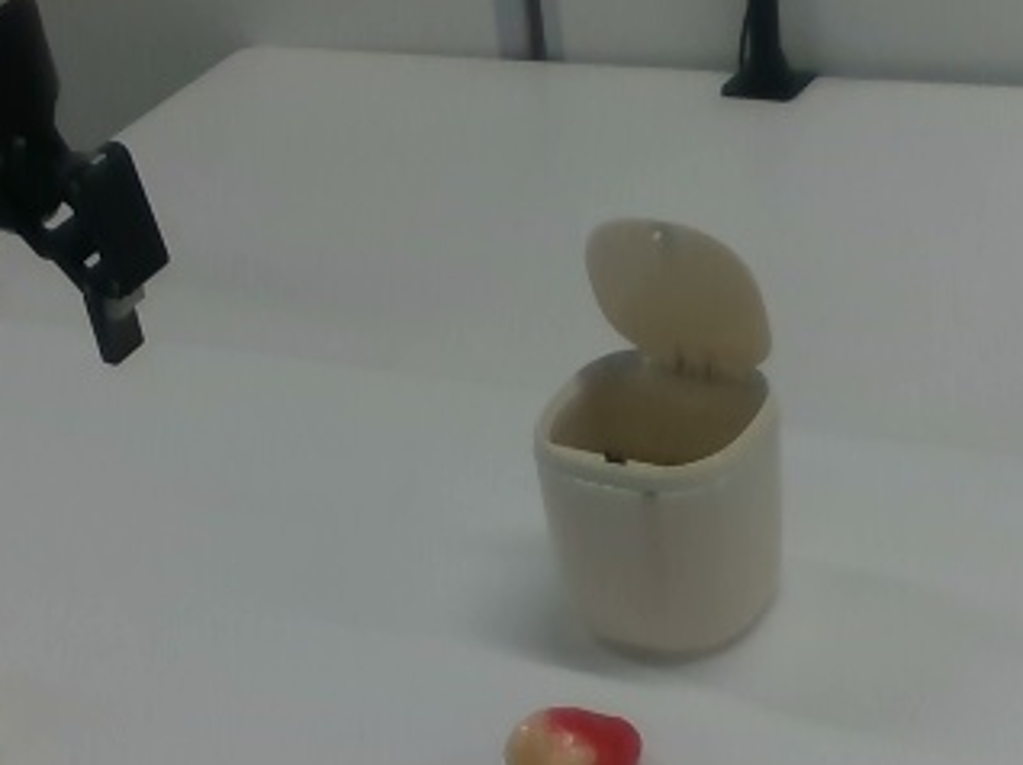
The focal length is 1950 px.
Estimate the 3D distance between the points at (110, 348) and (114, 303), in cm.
2.5
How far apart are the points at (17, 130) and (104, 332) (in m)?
0.099
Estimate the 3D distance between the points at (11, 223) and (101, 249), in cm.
4.5
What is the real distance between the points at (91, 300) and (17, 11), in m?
0.126
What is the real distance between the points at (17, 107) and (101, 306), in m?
0.096
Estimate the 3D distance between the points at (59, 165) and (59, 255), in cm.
4.1
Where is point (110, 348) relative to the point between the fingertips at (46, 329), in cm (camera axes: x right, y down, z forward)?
3.6, 1.1, -3.5
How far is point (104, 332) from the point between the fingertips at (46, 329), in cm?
5.4
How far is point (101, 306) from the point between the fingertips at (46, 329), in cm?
5.9
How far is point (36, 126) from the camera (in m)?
0.798
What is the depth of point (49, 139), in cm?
80.6
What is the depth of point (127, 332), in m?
0.850
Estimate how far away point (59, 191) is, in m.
0.828
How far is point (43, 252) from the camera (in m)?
0.823
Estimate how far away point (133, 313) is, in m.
0.850
